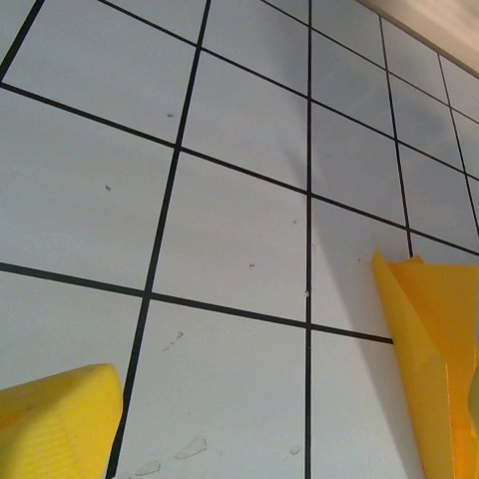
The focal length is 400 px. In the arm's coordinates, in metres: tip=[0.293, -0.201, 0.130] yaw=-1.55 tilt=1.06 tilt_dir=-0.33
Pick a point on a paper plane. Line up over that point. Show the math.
Paper plane: pixel (432, 328)
Spot straight below the gripper: (158, 419)
Error right in the image ≈ 0.171 m
Error up in the image ≈ 0.061 m
Image right, in the arm's axes = (cos(yaw), sin(yaw)) = (cos(-1.55), sin(-1.55)) = (0.021, -1.000)
Image up, in the arm's axes = (-sin(yaw), cos(yaw)) = (1.000, 0.021)
Move = error right × image right + error up × image up = 0.171 × (0.021, -1.000) + 0.061 × (1.000, 0.021) = (0.065, -0.170) m
New position = tip + move = (0.293, -0.201) + (0.065, -0.170) = (0.358, -0.371) m
Distance to move = √(0.065² + (-0.170)²) = 0.182 m
Lined up before moving (within 0.02 m)? 0.182 ≥ 0.02, so no
